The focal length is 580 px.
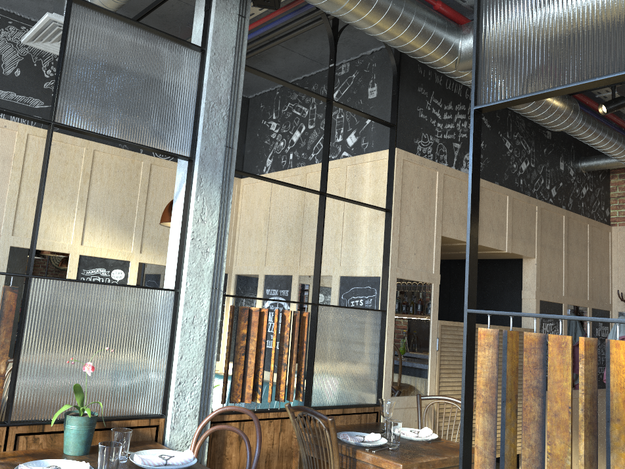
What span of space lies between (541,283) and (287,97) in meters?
2.75

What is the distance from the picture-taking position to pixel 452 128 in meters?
4.51

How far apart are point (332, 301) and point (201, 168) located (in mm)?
1726

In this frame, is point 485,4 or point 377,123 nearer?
point 485,4

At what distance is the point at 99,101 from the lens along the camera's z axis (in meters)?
2.58

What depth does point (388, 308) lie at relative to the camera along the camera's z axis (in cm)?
386

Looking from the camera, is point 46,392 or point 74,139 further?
point 74,139

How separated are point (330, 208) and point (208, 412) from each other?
1982 millimetres

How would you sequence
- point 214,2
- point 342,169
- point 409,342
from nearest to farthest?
1. point 214,2
2. point 409,342
3. point 342,169

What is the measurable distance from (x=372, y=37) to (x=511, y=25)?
7.58ft

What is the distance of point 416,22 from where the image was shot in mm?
3186

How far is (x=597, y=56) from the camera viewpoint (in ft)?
5.64

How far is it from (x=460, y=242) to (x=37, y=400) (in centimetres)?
326

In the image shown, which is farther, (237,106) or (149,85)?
(237,106)

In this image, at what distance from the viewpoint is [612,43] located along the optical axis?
5.55 ft

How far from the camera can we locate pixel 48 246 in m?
4.04

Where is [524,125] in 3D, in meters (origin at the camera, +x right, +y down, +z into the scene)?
(1.85, -0.96, 5.27)

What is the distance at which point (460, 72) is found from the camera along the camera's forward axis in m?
3.62

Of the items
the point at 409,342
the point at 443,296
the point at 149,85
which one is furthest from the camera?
the point at 443,296

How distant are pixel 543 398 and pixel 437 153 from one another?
9.38 feet

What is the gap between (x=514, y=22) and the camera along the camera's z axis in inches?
75.6

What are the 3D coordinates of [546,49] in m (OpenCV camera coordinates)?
(0.71, -0.57, 1.83)

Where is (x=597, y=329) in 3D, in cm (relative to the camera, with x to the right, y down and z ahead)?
(279, 93, 604)
